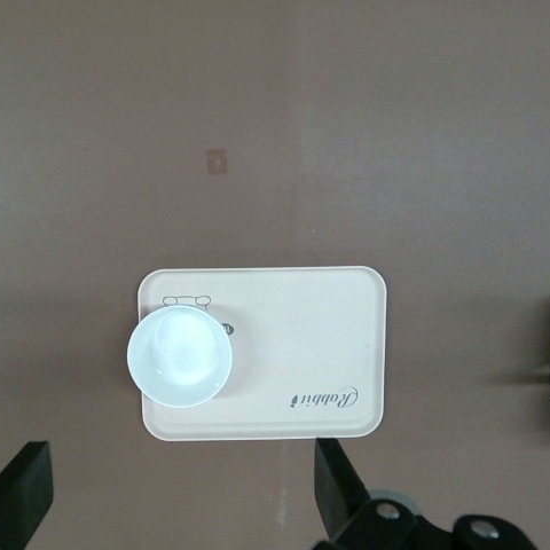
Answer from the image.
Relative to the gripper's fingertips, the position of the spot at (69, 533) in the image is lower.
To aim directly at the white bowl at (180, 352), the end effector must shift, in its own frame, down.
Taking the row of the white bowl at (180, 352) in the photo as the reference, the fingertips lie below it.
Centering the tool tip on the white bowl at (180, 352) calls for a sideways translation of 1.2 in to the left.
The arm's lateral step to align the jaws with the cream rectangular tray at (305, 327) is 4.9 in to the right.
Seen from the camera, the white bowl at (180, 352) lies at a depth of 21.4 in.
